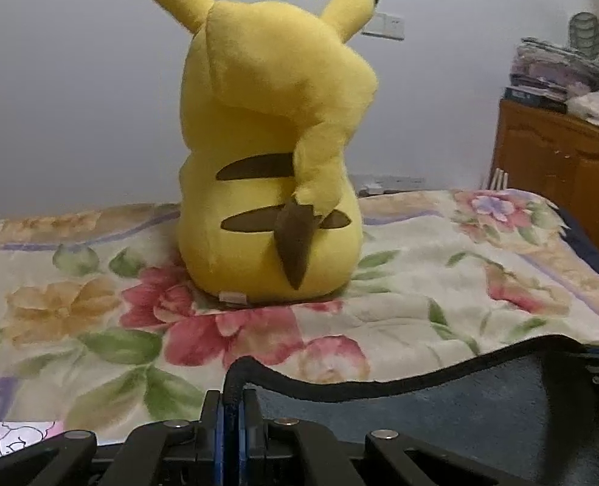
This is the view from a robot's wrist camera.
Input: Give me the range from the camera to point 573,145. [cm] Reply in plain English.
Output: From the lens, point 573,145 is about 139.0 cm away.
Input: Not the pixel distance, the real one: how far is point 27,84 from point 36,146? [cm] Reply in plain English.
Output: As the crow flies, point 27,84 to point 36,146 is 21.1 cm.
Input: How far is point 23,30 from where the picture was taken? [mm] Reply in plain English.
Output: Relative to the camera, point 23,30 sits at a depth of 1103 mm.
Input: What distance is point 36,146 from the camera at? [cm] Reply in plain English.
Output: From the lens, point 36,146 is about 126.7 cm away.
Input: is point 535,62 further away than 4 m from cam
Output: No.
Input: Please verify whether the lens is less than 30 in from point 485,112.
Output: No.
